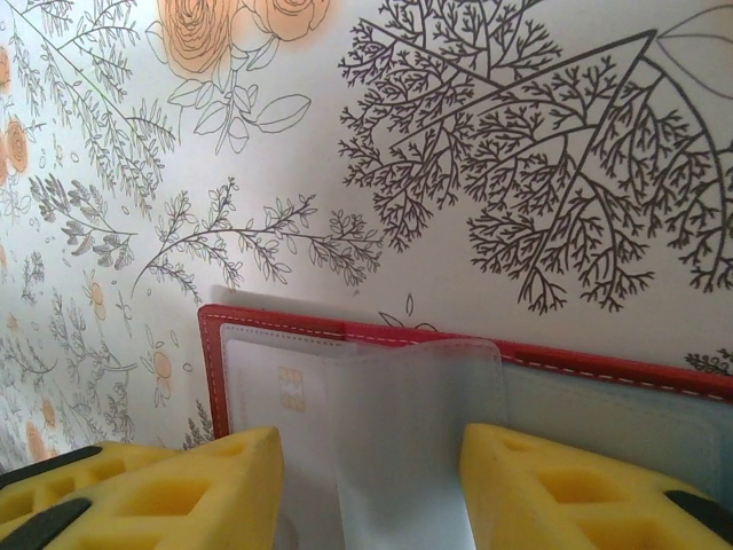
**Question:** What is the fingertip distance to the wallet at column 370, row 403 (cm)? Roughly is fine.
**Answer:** 1 centimeter.

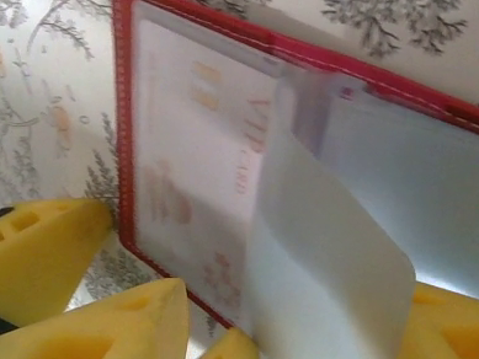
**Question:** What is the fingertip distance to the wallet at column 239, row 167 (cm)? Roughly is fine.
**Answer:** 4 centimeters.

